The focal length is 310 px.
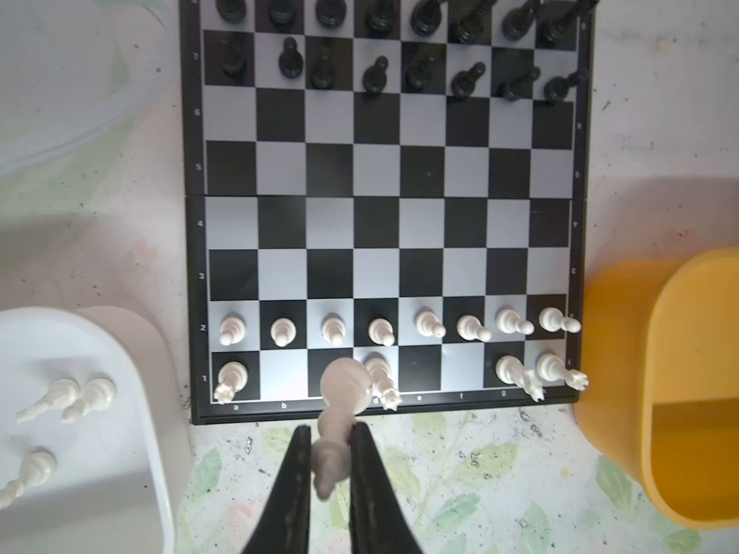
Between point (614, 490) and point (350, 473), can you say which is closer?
point (350, 473)

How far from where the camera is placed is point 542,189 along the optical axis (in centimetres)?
23.8

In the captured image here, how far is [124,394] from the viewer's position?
19.9 cm

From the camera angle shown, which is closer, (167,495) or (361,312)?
(167,495)

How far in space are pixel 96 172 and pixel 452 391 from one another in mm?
284

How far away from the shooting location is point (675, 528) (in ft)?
1.021

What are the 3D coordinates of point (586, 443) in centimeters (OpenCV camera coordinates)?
(17.6, 12.8, 28.5)

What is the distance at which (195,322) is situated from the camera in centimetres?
19.3

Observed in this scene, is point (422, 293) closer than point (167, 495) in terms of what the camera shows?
No

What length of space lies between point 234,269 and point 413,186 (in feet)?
0.429

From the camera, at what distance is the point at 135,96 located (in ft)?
0.614

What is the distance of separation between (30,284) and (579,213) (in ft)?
1.267

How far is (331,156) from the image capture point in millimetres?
203

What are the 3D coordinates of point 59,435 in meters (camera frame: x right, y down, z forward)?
(-0.212, 0.102, 0.192)

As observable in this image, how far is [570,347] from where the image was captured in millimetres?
254

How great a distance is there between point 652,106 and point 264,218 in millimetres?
313

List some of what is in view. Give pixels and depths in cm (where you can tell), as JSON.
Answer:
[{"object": "yellow tray", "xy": [715, 336]}, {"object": "board", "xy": [379, 225], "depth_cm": 21.4}]

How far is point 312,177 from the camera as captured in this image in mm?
201
